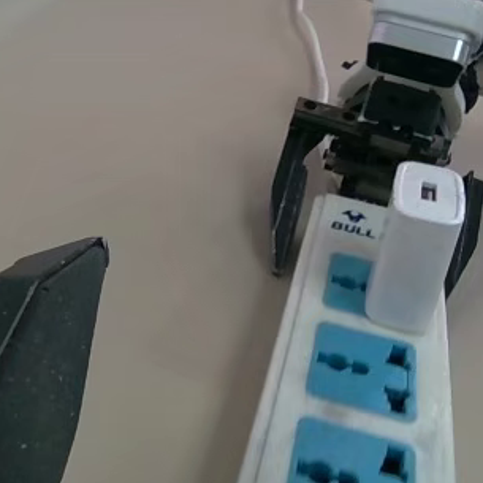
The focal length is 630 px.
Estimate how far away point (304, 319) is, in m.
0.21
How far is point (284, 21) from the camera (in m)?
0.59
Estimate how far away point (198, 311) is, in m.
0.26
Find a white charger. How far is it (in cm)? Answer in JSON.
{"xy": [426, 211], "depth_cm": 19.2}
